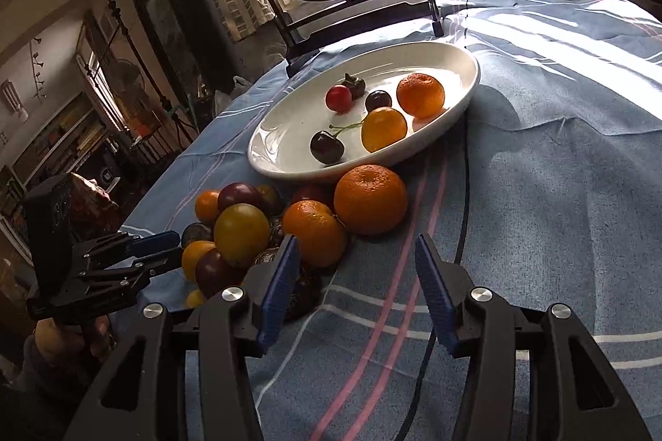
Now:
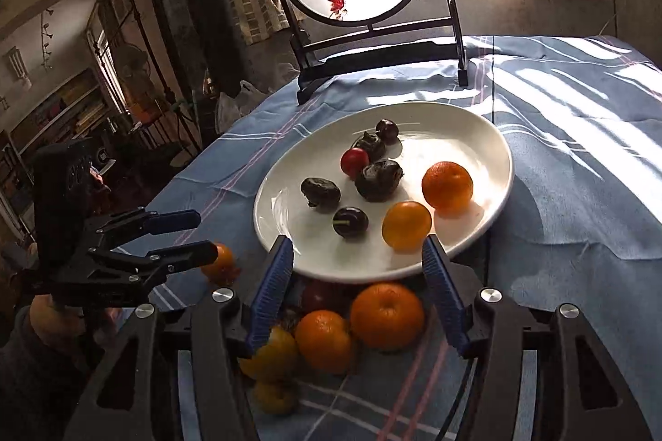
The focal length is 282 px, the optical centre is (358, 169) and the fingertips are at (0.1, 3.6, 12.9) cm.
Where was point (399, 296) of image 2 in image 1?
[380, 171]
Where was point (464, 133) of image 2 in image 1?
[437, 62]
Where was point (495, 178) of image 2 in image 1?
[464, 83]
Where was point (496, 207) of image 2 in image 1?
[465, 94]
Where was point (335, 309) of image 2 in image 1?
[320, 200]
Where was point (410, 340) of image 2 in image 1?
[396, 224]
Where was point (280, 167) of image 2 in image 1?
[271, 113]
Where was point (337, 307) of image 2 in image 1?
[323, 200]
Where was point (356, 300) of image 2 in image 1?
[338, 184]
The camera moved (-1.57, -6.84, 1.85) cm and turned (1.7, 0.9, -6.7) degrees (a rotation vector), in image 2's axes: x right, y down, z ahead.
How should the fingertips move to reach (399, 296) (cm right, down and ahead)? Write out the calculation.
Same point in image 1: (380, 171)
Lens distortion: too large to triangulate
Estimated depth: about 15.5 cm
Right of the camera: about 2.4 cm
Down from the camera: about 7.6 cm
Offset = (right, down, depth) - fingertips = (2.4, 7.6, 15.5) - (0.1, 3.6, 12.9) = (2.3, 4.0, 2.6) cm
Between the fingers? no
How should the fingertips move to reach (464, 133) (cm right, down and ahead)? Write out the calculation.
Same point in image 1: (437, 62)
Lens distortion: too large to triangulate
Estimated depth: about 30.0 cm
Right of the camera: about 11.9 cm
Down from the camera: about -4.0 cm
Offset = (right, down, depth) - fingertips = (11.9, -4.0, 30.0) - (0.1, 3.6, 12.9) = (11.8, -7.6, 17.1) cm
Between the fingers? no
